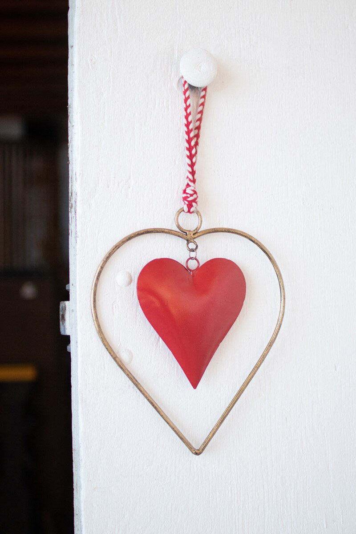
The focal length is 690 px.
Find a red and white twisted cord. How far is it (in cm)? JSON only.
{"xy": [192, 146], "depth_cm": 57.0}
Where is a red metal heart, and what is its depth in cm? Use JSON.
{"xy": [192, 308], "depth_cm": 55.8}
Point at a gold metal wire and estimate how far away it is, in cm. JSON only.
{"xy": [123, 366], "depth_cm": 55.5}
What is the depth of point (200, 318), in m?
0.56
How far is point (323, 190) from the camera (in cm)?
61.3
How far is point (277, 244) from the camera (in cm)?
60.0
